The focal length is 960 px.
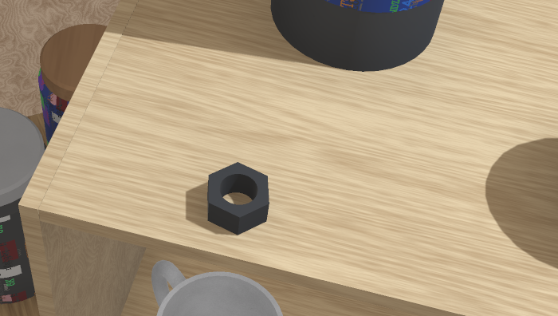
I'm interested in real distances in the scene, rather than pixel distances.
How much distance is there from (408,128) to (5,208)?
25.9 cm

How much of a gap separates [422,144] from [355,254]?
73 millimetres

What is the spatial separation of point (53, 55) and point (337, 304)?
25.9cm

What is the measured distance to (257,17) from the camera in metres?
0.50

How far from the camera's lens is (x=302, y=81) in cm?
47.2

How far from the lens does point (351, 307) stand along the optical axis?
0.67 m

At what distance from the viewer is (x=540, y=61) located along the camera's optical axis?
497 mm

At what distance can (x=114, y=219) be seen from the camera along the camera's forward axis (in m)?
0.41

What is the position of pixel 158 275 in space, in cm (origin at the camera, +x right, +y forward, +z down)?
(-7.6, 60.3, 7.4)

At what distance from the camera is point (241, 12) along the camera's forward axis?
19.61 inches

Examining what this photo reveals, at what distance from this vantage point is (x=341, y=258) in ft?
1.34

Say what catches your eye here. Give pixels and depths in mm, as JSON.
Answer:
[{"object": "nut", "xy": [238, 183], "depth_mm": 420}, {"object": "mug", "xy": [214, 313], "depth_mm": 609}]

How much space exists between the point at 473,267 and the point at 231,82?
0.480 ft

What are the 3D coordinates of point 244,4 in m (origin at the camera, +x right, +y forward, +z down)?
(-0.018, 0.502, -0.081)

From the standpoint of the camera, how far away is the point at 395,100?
0.47 metres

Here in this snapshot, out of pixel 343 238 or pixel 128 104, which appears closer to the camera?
pixel 343 238
